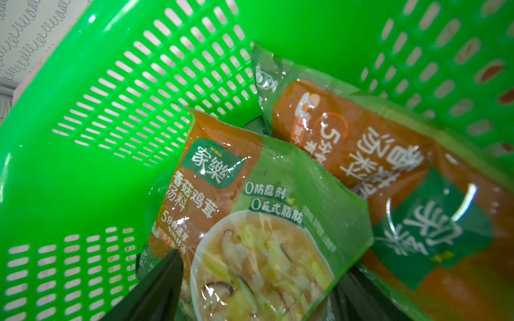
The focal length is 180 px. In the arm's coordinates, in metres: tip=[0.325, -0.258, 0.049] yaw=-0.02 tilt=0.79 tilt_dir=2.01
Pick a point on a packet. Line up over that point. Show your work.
Packet: at (256, 211)
Where the gripper would land: (253, 258)
Gap right in the picture ≈ 0.005 m
Gap up in the picture ≈ 0.023 m
Picture right, in the arm's axes = (cos(yaw), sin(yaw)) = (cos(-0.02), sin(-0.02)) = (1.000, -0.020)
Picture up, in the arm's axes = (-sin(yaw), cos(yaw)) = (0.020, 1.000)
Move = gap right * picture right + gap up * picture up = 0.005 * (1.000, -0.020) + 0.023 * (0.020, 1.000) = (0.005, 0.023) m
Goal = tip + move = (0.325, -0.258) + (0.005, 0.023) = (0.330, -0.235) m
Distance to move = sqrt(0.005^2 + 0.023^2) = 0.024 m
Lined up to begin with (within 0.02 m)? 0.024 >= 0.02, so no
